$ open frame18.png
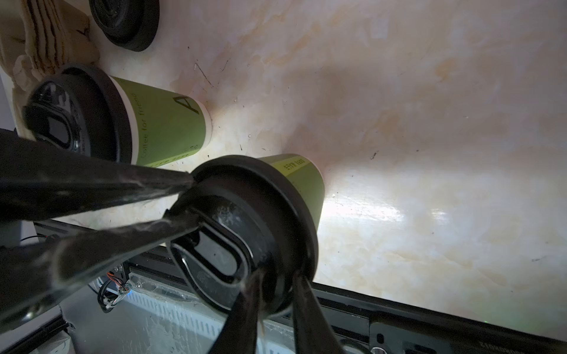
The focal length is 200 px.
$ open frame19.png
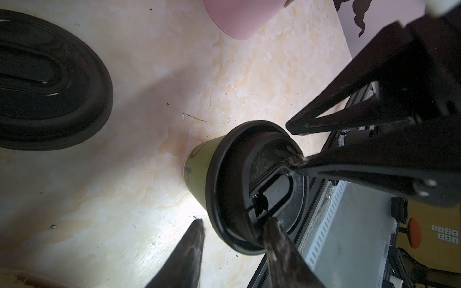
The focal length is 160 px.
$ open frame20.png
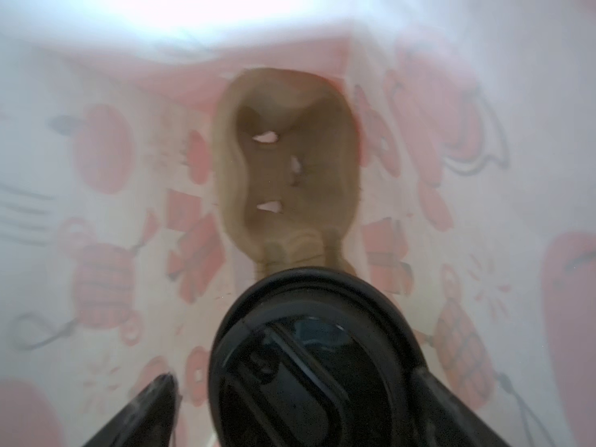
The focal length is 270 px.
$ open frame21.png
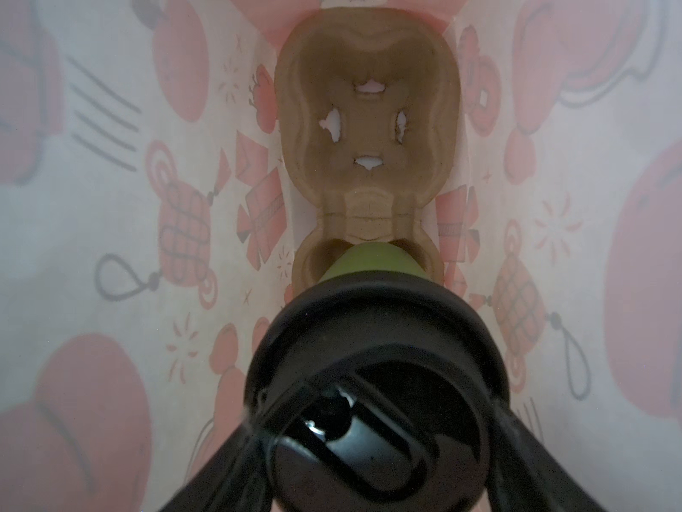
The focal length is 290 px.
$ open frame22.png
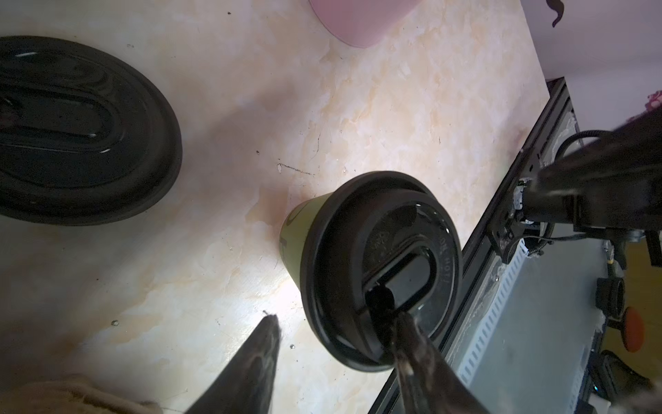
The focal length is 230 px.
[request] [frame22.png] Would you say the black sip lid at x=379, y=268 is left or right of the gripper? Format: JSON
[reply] {"result": "right"}
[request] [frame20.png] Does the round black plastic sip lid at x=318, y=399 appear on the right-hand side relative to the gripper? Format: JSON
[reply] {"result": true}
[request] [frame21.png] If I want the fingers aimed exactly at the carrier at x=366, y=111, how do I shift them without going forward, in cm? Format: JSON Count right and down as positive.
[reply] {"right_cm": -0.5, "down_cm": -7.6}
